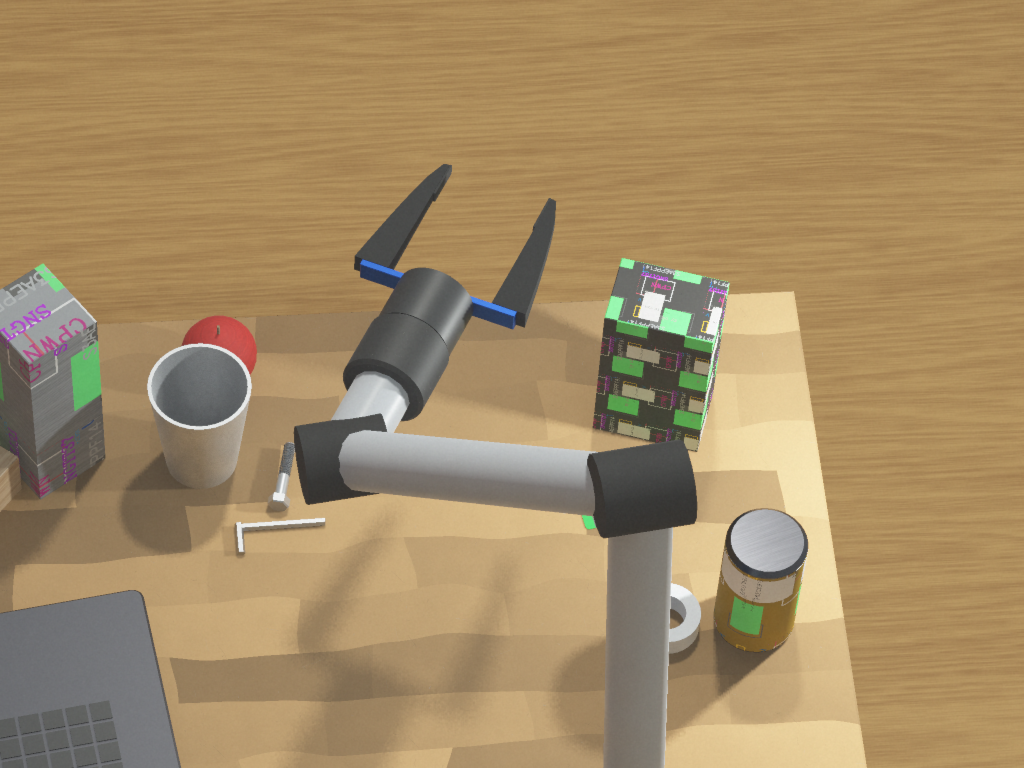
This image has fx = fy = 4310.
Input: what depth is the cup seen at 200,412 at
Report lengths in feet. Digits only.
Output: 11.7
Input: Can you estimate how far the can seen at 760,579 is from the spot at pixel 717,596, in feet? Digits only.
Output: 0.3
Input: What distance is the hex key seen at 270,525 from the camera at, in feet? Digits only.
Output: 11.6
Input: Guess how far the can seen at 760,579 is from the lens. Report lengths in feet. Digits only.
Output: 11.1
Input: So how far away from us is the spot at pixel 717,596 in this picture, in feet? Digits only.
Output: 11.4
